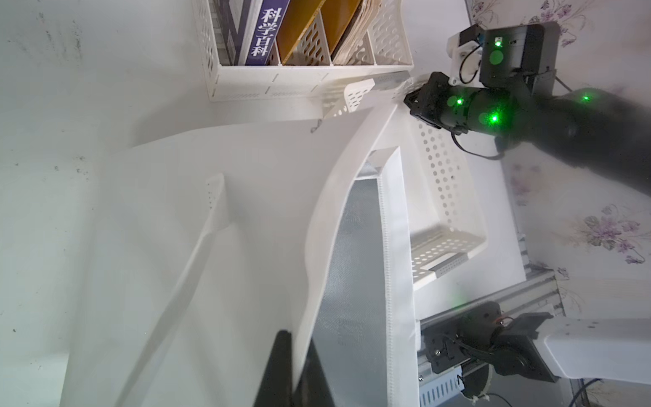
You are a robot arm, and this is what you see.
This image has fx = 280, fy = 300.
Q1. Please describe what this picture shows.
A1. The picture shows a white work surface with a large white sheet-like object, a perforated white organizer holding books and folders, and a black robotic arm with green lights at the upper right.

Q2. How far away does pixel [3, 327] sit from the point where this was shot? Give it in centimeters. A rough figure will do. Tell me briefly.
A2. Approximately 27 cm.

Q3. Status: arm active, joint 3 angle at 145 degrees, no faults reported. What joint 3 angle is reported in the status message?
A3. 145 degrees

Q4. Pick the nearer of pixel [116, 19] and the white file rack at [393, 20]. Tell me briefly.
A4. Pixel [116, 19] is in front.

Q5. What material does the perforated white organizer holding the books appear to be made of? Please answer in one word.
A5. Plastic

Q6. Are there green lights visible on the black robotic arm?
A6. Yes, green lights are visible on the black robotic arm.

